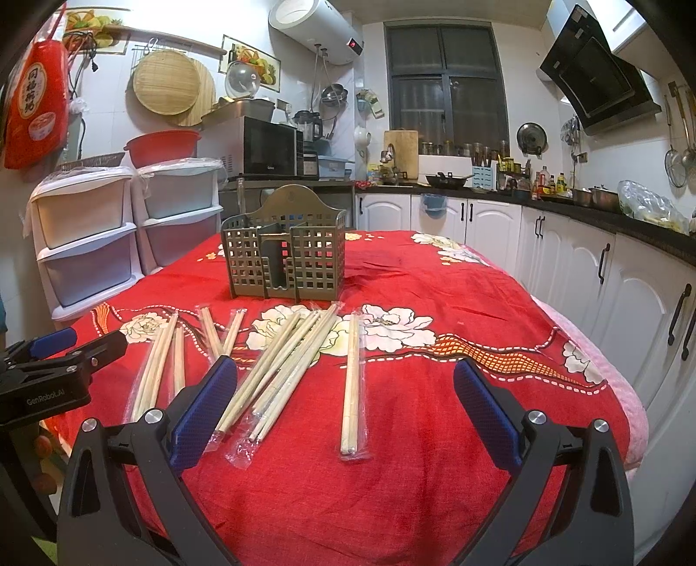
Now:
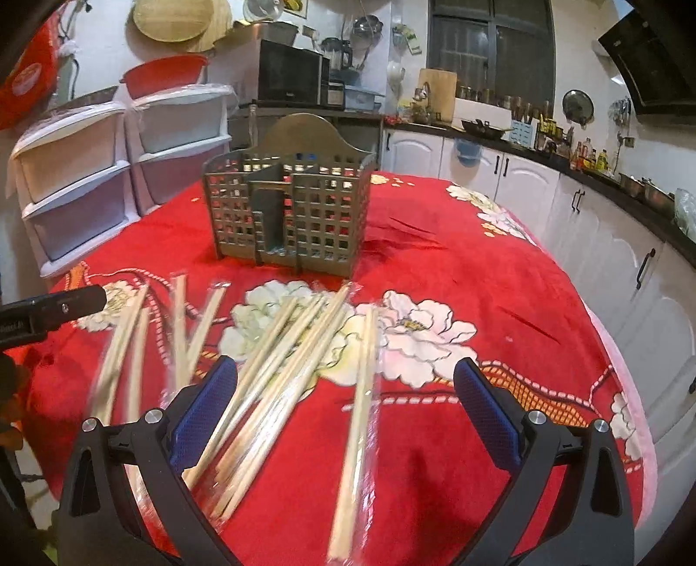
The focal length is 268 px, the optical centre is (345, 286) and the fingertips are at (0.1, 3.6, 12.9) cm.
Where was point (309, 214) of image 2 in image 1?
[303, 256]
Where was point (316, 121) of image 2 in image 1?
[302, 190]
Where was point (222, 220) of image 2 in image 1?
[236, 266]
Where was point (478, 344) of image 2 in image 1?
[435, 327]
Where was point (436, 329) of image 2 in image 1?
[403, 322]
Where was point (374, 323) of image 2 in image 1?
[357, 323]
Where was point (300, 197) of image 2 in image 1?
[297, 243]
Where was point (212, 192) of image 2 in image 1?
[229, 244]
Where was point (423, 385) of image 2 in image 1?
[395, 351]
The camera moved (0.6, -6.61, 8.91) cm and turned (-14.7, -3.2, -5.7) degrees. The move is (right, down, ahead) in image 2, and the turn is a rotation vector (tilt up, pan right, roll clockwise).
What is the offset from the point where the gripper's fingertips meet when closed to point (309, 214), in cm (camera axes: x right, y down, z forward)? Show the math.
In image 1: (303, 256)
Lens distortion: small
Corrected for the turn = (303, 256) rotated by (14.7, 3.2, 5.7) degrees = (323, 180)
Shift in y = 180 - 214 = -34 px
Pixels from centre = 180 - 286 = -106 px
Depth = (focal length · move down - pixels from centre · move ahead) / shift = (268 · (-6.61) - (-106) · 8.91) / (-34) = (-1771.48 - (-944.46)) / (-34) = -827.02 / (-34) = 24.3 cm
Right of the camera ≈ -3.4 cm
Down from the camera ≈ -6.7 cm
Offset = (right, down, depth) - fingertips = (-3.4, -6.7, 24.3) - (0.1, 3.6, 12.9) = (-3.5, -10.3, 11.4) cm
Between the fingers? no
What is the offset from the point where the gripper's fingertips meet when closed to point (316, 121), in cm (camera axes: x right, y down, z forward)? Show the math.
In image 1: (302, 190)
Lens distortion: too large to triangulate
Depth by eye ≈ 25.3 cm
Right of the camera ≈ -3.2 cm
Down from the camera ≈ -18.1 cm
Offset = (right, down, depth) - fingertips = (-3.2, -18.1, 25.3) - (0.1, 3.6, 12.9) = (-3.3, -21.7, 12.4) cm
Between the fingers? no
